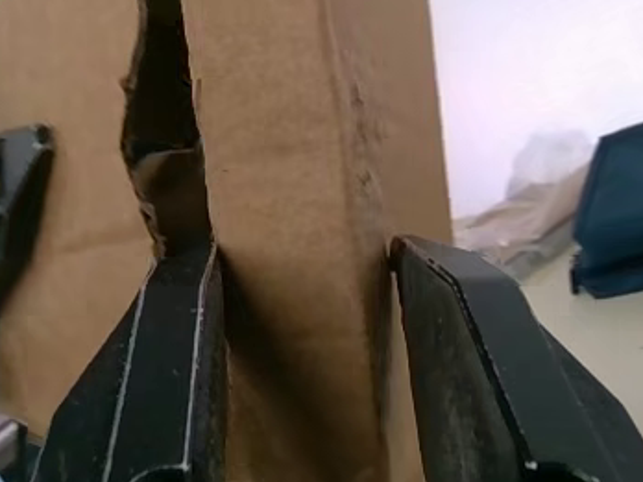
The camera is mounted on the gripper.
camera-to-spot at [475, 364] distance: 7 cm.
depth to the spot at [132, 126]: 11 cm.
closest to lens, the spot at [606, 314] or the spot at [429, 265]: The spot at [429, 265].
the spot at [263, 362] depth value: 10 cm.
